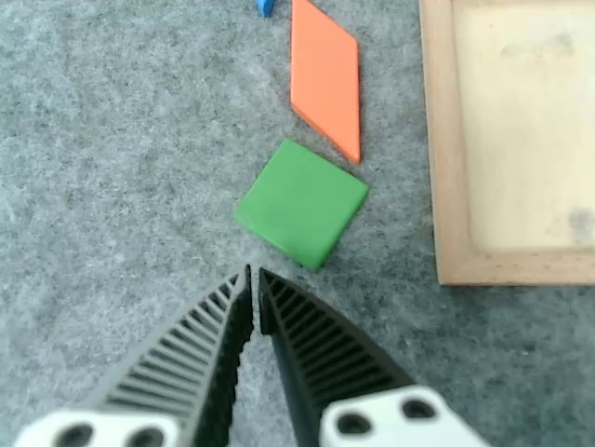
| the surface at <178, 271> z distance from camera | 15.6 centimetres |
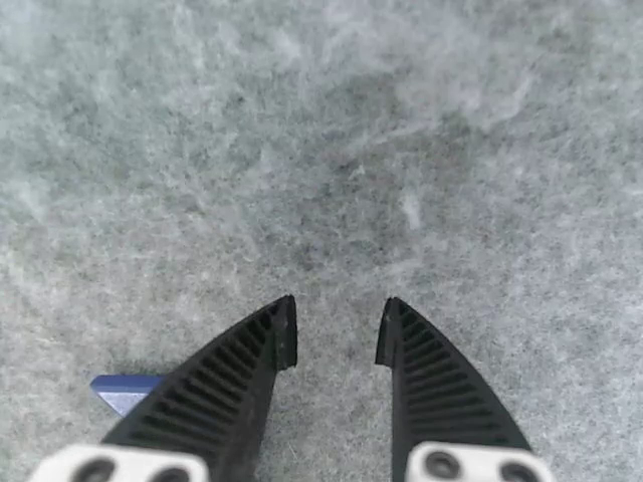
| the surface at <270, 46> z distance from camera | 12.1 centimetres |
